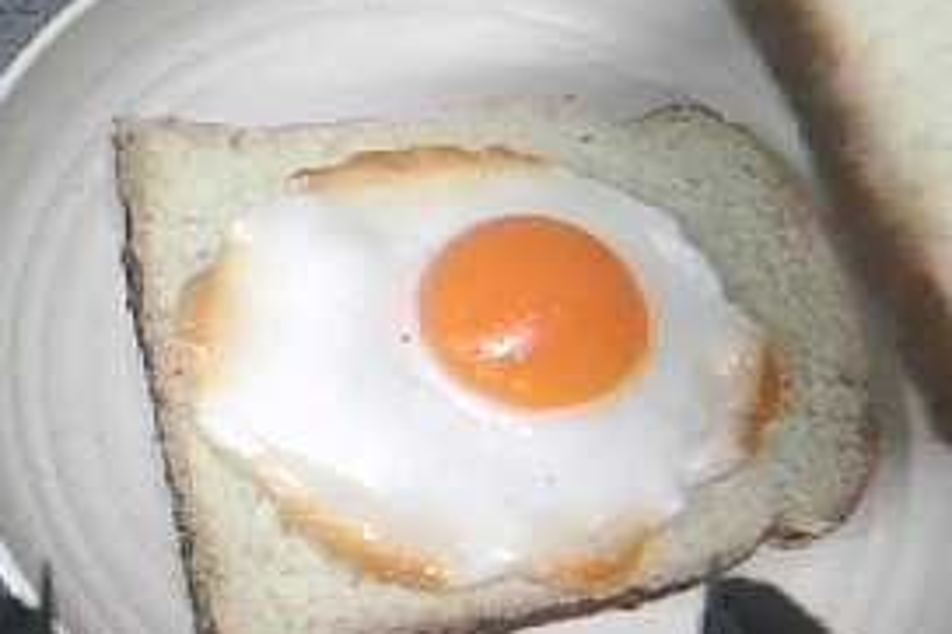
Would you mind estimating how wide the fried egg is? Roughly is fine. 0.09 metres.
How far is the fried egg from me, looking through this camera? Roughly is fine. 0.30 metres.
